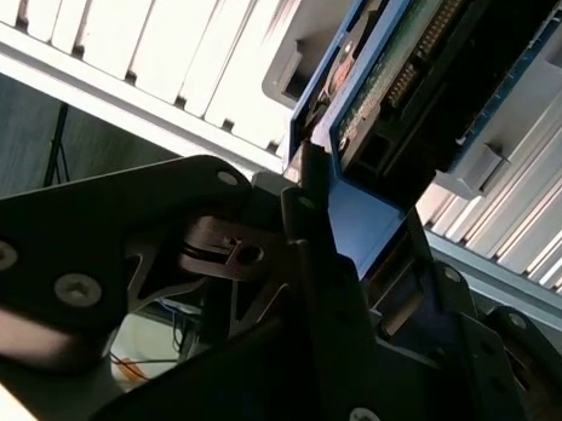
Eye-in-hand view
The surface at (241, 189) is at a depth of 4.3 inches.
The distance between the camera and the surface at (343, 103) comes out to 6.2 inches.
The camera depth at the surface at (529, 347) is 4.1 inches.
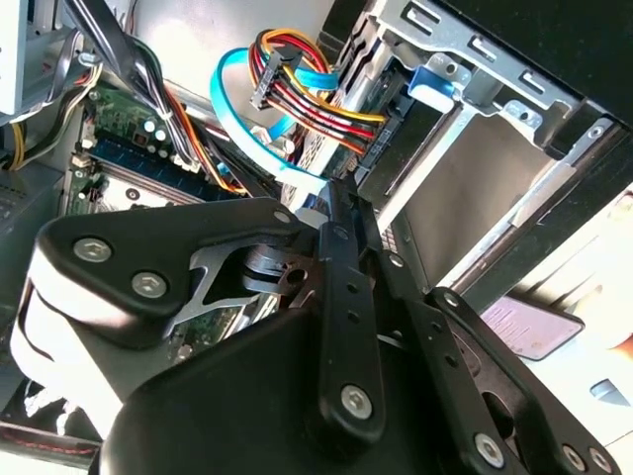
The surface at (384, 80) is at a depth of 6.0 inches.
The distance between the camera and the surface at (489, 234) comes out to 6.7 inches.
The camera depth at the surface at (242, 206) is 4.3 inches.
